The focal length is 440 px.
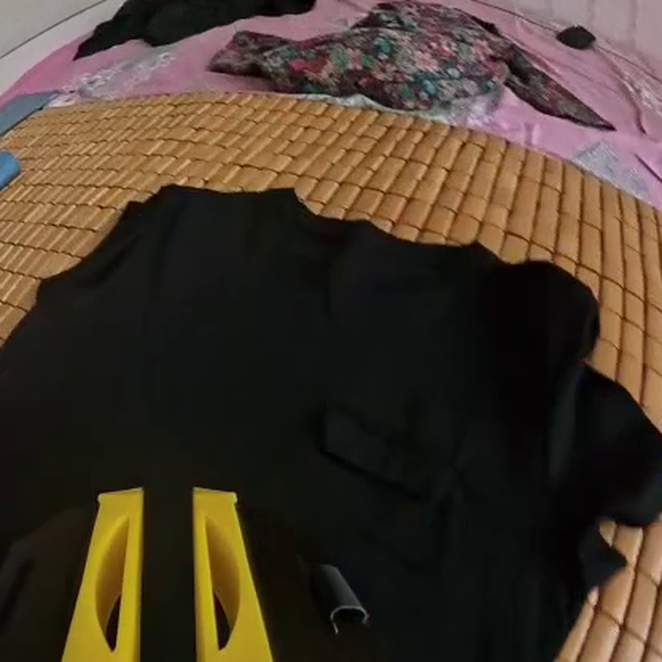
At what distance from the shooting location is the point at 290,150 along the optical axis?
0.517 meters

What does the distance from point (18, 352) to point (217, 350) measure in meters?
0.177

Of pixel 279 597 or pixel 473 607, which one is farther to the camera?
pixel 473 607

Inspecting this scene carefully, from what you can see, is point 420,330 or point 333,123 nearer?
point 420,330

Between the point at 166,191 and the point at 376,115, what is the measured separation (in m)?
0.292

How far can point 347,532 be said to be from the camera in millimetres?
235

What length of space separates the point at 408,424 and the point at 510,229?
0.774 ft

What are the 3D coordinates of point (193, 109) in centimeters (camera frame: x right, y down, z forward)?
(-17.0, -33.5, 62.1)

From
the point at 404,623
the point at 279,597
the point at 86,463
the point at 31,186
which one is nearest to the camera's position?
the point at 279,597

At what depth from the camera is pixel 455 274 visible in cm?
37.0

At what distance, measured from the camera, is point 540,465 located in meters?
0.260

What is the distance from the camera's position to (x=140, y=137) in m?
0.578

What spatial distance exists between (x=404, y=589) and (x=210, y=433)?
15.2cm

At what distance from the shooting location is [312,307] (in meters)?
0.344

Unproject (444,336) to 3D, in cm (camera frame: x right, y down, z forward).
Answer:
(8.1, 0.1, 32.8)

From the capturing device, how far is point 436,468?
261mm

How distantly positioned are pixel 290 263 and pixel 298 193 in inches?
4.45

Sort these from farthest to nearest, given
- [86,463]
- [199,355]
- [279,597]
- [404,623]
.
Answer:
1. [199,355]
2. [86,463]
3. [404,623]
4. [279,597]

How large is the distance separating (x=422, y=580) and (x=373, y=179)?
37.4cm

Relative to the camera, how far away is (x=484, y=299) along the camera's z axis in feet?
1.147

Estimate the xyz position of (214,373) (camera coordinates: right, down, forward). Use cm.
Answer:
(-8.0, 2.8, 30.4)

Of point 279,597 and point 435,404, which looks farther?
point 435,404

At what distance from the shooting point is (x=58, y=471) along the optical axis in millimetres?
249
